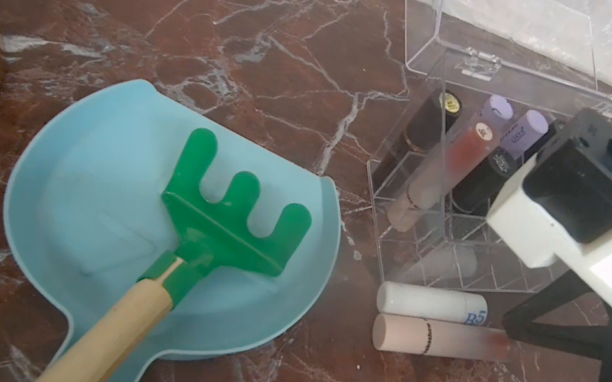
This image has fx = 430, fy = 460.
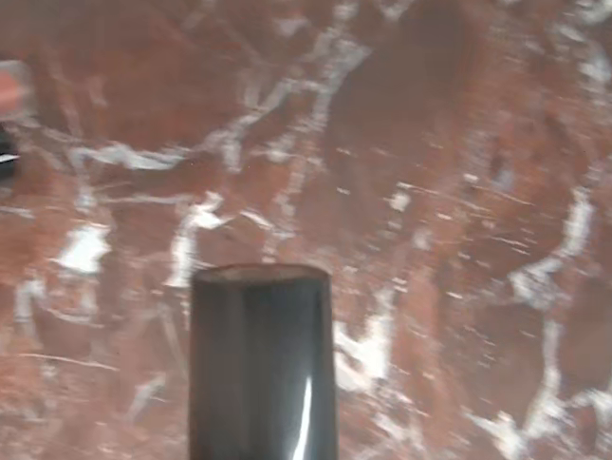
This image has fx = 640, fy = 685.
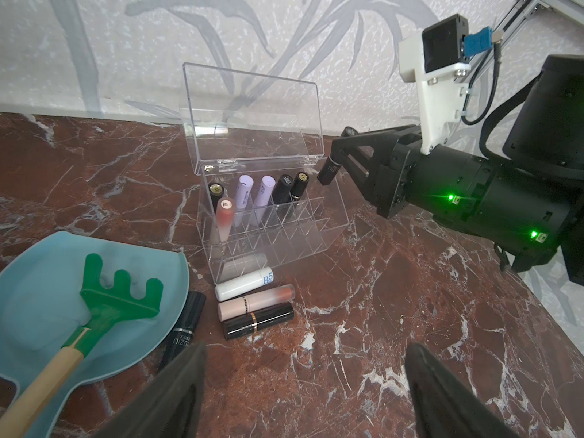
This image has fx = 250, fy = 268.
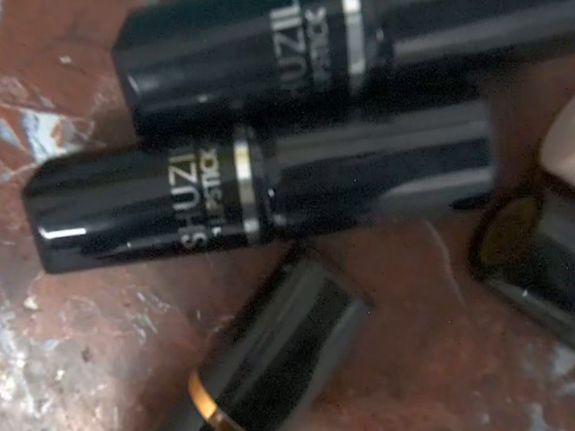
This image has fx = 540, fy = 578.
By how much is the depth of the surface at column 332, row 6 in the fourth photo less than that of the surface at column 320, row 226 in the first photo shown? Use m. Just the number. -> 0.172
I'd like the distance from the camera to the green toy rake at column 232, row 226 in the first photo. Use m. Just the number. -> 0.228
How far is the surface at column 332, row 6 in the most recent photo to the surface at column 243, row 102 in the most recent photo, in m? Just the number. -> 0.019
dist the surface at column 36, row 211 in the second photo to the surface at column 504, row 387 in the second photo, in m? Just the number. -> 0.246
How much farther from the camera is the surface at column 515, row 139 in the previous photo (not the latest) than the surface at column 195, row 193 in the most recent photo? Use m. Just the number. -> 0.076
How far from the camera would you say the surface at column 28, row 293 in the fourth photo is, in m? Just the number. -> 0.107
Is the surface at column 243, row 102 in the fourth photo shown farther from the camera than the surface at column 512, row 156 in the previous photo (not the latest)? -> No.
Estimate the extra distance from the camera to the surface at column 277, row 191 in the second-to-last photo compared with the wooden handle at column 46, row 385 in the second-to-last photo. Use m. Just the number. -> 0.154
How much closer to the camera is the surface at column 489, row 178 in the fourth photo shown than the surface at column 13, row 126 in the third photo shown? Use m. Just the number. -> 0.233
